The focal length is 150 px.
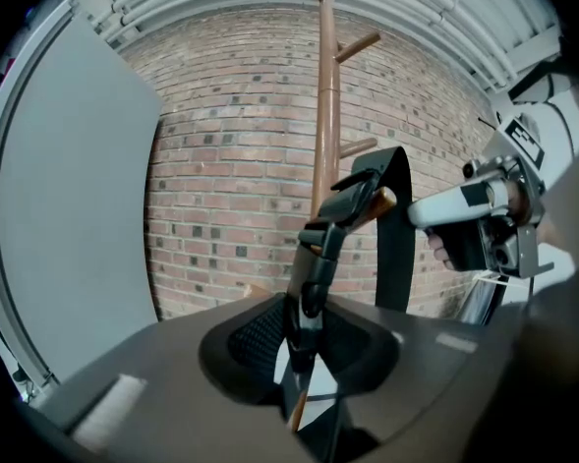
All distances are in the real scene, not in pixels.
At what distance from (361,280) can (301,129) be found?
25.08 inches

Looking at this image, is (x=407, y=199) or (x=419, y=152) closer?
(x=407, y=199)

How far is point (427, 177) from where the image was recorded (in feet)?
1.621

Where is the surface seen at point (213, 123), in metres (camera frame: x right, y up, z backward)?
(-0.298, 0.412, -0.457)

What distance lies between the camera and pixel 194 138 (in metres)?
0.463

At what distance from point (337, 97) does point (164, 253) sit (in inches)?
29.51

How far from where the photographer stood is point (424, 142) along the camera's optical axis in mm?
470

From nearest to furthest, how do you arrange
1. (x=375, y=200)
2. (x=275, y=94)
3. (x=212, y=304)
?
(x=375, y=200) → (x=275, y=94) → (x=212, y=304)

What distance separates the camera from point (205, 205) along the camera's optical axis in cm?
50.2

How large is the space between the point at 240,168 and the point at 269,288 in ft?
1.494

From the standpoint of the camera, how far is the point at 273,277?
21.41 inches

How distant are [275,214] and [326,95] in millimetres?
394

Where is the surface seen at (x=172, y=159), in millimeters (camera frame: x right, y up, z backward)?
(-474, 280, -472)

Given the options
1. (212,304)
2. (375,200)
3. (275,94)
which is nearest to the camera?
(375,200)

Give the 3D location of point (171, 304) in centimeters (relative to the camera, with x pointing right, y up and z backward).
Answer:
(-54.9, -34.2, -55.7)

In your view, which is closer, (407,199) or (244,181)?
(407,199)

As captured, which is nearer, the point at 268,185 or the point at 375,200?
the point at 375,200

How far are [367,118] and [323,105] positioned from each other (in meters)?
0.501

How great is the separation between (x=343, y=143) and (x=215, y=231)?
0.577 meters

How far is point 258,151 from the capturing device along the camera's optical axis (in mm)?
478

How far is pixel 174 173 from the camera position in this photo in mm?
481

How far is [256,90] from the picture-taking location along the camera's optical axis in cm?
44.0

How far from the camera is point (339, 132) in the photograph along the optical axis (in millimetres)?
163
